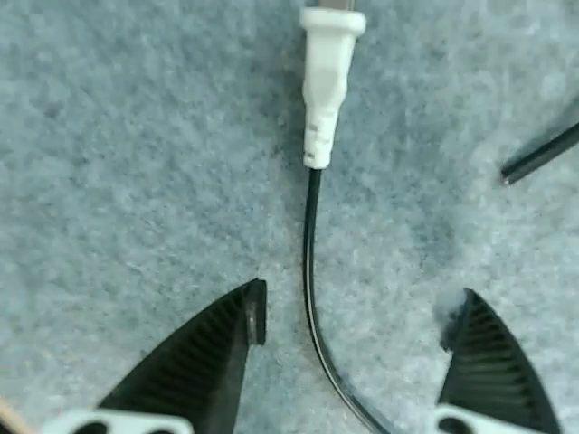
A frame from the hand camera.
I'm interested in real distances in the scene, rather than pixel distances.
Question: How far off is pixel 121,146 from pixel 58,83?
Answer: 0.9 inches.

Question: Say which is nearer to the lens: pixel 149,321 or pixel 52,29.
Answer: Pixel 52,29.

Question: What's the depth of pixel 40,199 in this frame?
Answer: 4.8 inches.

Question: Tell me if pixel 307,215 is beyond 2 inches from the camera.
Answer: Yep.

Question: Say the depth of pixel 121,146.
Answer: 4.6 inches.

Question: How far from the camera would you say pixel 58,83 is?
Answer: 4.4 inches.

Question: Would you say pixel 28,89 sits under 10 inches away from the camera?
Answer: Yep.

